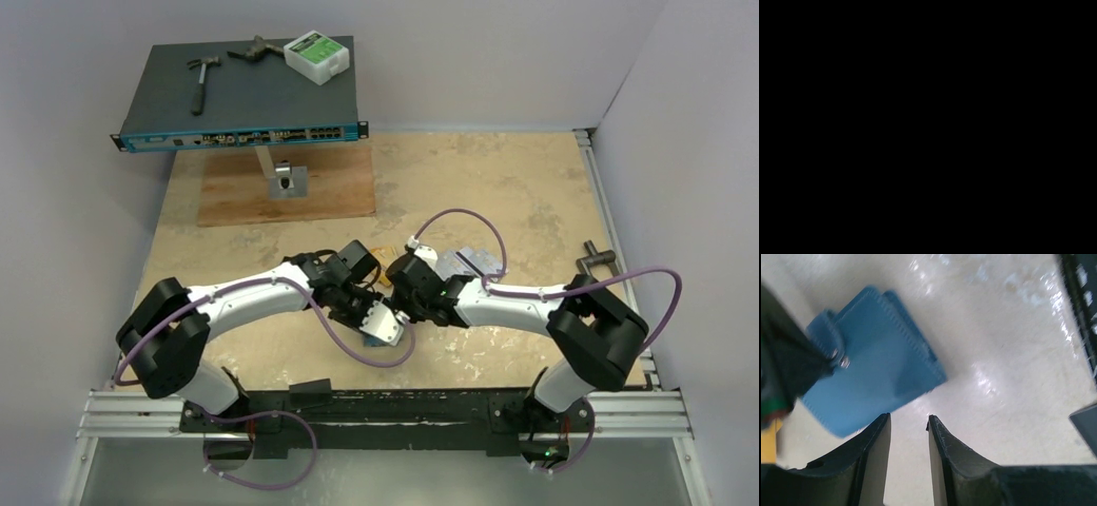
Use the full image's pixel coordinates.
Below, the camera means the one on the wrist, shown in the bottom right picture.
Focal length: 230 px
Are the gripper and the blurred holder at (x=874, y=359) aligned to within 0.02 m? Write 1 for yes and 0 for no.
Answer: 0
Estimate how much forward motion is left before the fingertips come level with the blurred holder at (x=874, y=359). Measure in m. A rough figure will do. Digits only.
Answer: 0.03
